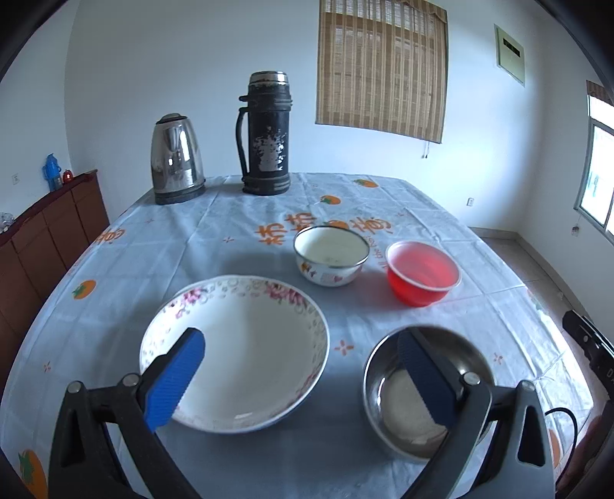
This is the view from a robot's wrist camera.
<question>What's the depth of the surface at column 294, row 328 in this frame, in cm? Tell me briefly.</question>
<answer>In camera coordinates, the surface at column 294, row 328 has a depth of 23.2 centimeters.</answer>
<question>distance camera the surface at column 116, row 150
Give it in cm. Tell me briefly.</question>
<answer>The distance between the lens and the surface at column 116, row 150 is 149.9 centimeters.</answer>
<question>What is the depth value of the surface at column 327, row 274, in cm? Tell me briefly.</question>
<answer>Measured from the camera, the surface at column 327, row 274 is 29.3 centimeters away.</answer>
